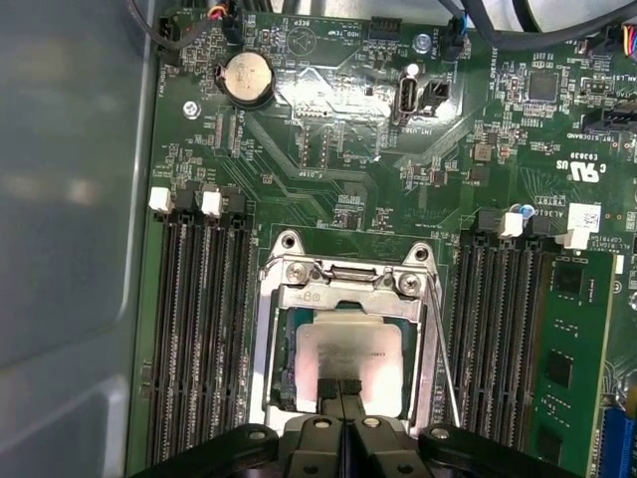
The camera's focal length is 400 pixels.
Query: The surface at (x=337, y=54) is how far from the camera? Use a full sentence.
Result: In this image, the depth of the surface at (x=337, y=54) is roughly 166 millimetres.
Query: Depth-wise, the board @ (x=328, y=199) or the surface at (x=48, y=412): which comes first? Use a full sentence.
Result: The board @ (x=328, y=199) and the surface at (x=48, y=412) differ in depth, and the closer of them is the surface at (x=48, y=412).
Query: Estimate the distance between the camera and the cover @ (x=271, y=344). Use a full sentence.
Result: From the lens, the cover @ (x=271, y=344) is about 165 millimetres away.
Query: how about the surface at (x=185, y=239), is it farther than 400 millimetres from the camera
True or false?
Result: false
